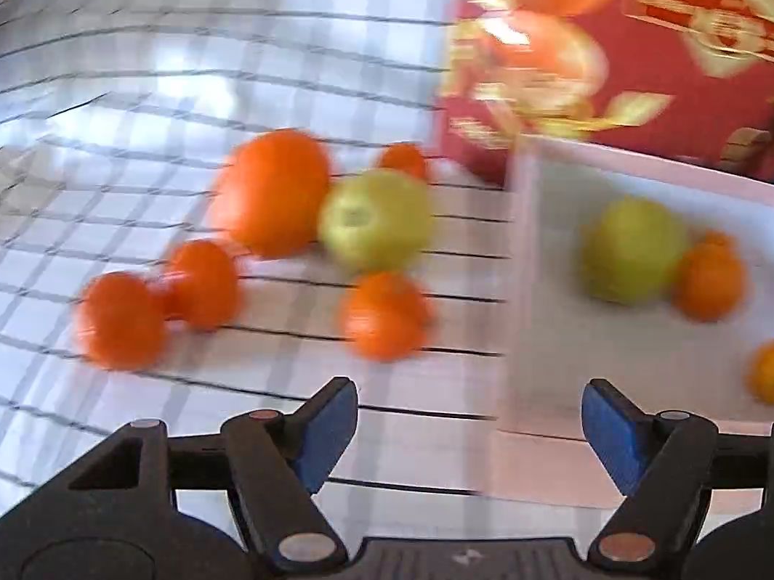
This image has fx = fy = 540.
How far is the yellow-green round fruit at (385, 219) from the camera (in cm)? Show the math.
Real size ≈ 5.9 cm
Edge pixels: (320, 224), (432, 216)
Size in the image = sqrt((432 - 320)^2 + (224 - 216)^2) = 112 px
Distance = focal length * real size / size in the image = 540 * 5.9 / 112 = 28.4 cm
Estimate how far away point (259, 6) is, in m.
0.390
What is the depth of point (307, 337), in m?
0.268
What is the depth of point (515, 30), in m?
0.316
